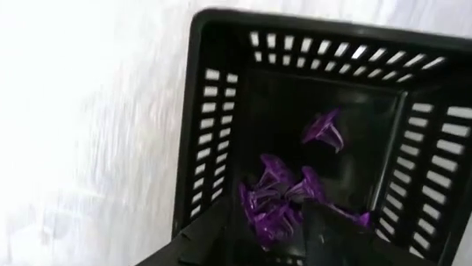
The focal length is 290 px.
Please state the horizontal and vertical adjustment that aligns the gripper's axis with the black basket at 223,132. (Unit: cm) Tell me briefly. Answer: Approximately 2.0cm left and 1.9cm up.
Along the approach vector, what's the offset from the TCP to the black basket at 223,132 (cm)? Tell me briefly. Answer: 4.6cm along the approach axis.
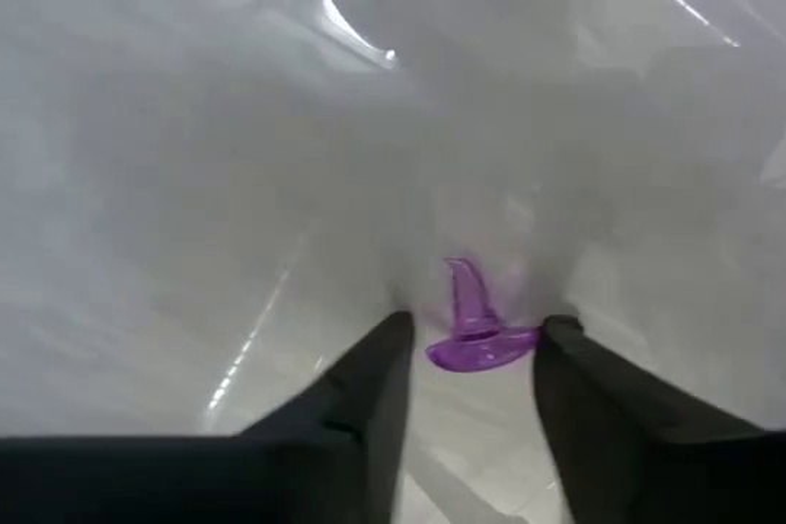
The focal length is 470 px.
Please state the horizontal and vertical adjustment that aligns the gripper's axis with the purple hat at 472,323. (Unit: cm) Tell me briefly. Answer: Approximately 0.3cm left and 0.7cm up.
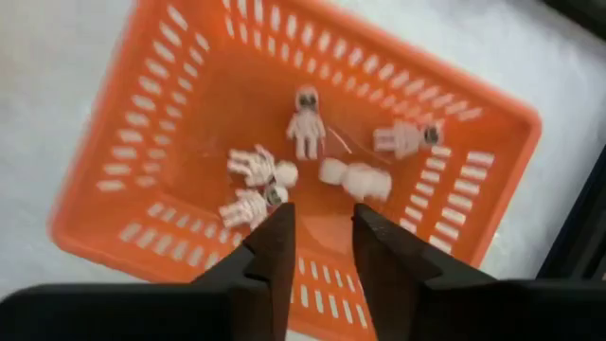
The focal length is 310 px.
Please state the horizontal and vertical adjustment that aligns the gripper's axis with the orange basket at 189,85. (Unit: cm) Tell me briefly. Answer: Approximately 6.4cm left and 4.1cm up.
